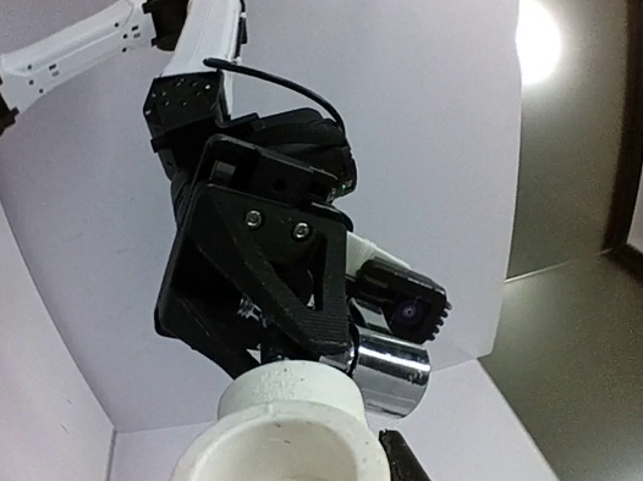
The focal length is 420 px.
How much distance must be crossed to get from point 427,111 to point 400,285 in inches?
22.44

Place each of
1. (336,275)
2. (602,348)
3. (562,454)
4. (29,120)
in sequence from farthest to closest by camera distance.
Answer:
1. (602,348)
2. (562,454)
3. (29,120)
4. (336,275)

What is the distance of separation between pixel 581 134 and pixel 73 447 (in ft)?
5.504

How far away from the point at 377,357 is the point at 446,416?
2.900ft

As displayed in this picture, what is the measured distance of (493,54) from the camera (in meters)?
0.678

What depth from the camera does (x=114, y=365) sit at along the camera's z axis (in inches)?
30.82

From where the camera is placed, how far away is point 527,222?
1.348 m

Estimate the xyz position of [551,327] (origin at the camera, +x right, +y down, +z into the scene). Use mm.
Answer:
(727, 274, 1176)

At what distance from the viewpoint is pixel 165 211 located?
2.197 feet

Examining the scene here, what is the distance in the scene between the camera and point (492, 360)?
3.498 feet

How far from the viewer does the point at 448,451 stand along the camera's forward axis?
2.640ft

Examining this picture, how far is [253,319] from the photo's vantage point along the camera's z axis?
169mm

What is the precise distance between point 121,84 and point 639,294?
5.558 ft

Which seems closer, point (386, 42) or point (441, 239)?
point (386, 42)

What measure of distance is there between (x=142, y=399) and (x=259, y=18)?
2.662 ft

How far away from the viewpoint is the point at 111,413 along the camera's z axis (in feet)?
2.763

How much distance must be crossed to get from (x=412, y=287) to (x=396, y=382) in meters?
0.086

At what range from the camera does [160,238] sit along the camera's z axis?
0.689 m

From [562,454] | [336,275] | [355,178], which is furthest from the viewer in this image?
[562,454]

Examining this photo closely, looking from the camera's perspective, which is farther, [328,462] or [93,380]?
[93,380]

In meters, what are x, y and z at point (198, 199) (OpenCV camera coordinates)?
(-0.047, -0.016, 0.157)

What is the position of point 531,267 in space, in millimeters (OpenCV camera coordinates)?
(787, 103, 1448)

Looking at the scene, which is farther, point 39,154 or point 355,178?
point 39,154
